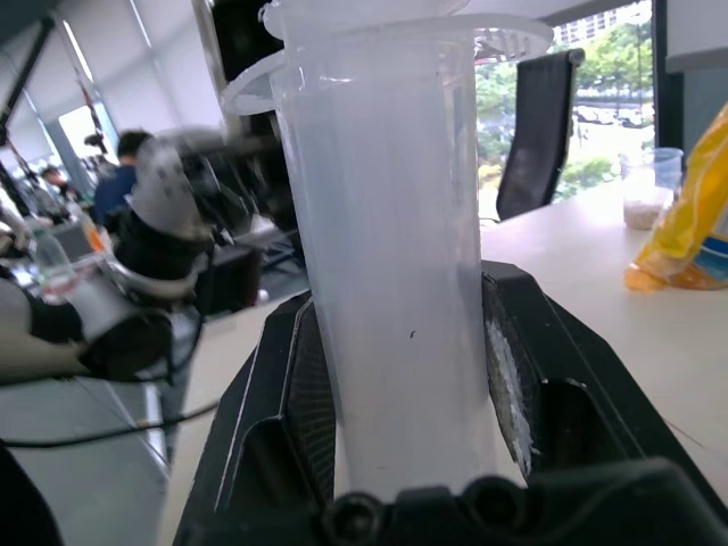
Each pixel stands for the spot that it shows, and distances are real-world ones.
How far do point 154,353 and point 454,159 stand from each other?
0.352m

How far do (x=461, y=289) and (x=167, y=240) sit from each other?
0.268 m

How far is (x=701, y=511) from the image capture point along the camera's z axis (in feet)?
0.178

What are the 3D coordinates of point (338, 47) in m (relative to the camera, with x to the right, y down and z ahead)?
(-0.003, -0.034, 0.068)

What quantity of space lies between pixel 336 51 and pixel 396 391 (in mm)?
59

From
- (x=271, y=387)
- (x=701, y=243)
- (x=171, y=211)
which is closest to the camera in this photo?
(x=271, y=387)

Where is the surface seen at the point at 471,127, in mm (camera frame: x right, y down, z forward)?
(19, -24, 76)

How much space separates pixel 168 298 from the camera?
344 millimetres

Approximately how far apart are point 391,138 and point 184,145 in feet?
0.708

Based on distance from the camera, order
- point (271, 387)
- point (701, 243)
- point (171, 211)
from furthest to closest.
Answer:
point (701, 243) > point (171, 211) > point (271, 387)

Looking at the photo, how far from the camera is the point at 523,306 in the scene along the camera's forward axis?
0.072m

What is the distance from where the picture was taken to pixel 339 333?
0.084 metres

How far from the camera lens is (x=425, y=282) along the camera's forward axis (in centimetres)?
7.8

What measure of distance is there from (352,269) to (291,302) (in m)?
0.018

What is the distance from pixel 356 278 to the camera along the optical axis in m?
0.078

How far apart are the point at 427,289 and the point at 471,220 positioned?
15 mm

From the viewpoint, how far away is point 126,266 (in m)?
0.323

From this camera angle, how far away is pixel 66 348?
1.104 ft

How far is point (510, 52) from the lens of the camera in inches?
3.13

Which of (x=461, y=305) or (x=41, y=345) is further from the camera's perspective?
(x=41, y=345)

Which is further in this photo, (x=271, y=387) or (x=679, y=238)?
(x=679, y=238)

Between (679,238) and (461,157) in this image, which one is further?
(679,238)

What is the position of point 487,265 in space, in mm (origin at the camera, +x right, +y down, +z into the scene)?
(25, -1, 87)
